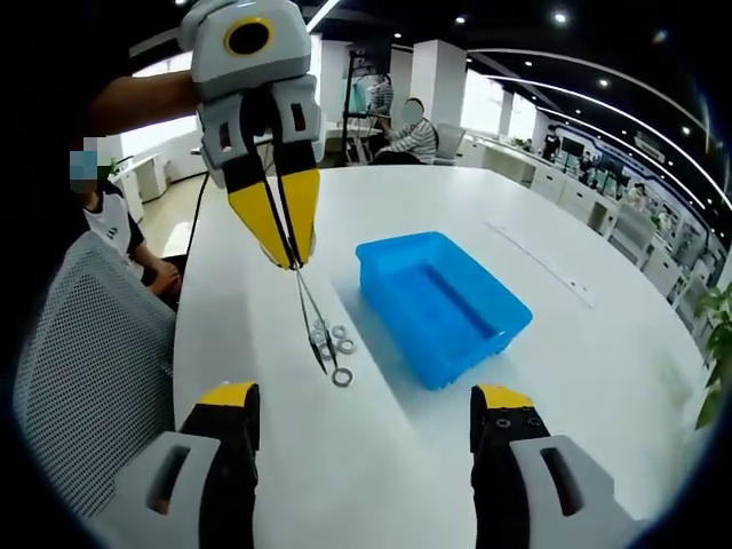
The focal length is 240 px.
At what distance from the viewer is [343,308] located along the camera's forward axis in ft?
0.861

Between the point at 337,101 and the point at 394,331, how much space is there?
4441mm

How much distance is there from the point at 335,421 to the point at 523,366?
0.649ft

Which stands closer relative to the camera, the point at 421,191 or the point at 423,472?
the point at 423,472

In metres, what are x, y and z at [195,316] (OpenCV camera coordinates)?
(-0.204, 0.043, 0.230)

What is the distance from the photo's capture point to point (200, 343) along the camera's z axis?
205mm

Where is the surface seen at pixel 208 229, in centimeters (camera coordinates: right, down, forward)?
(-30.5, -9.6, 38.5)

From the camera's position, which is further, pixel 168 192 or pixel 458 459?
pixel 168 192

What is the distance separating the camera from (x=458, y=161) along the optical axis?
2.888m

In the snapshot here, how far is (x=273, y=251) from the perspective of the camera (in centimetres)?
11.1

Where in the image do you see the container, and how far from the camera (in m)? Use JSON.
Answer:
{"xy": [439, 300], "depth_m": 0.279}

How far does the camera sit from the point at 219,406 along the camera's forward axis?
10.5cm

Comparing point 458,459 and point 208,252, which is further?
point 208,252

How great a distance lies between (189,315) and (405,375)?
0.830 ft

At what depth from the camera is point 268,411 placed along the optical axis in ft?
0.545

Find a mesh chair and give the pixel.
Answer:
[80, 343]

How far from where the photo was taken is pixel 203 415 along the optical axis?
0.092m

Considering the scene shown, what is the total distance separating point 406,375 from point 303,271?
0.602ft

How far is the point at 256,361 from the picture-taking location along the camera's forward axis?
201 mm
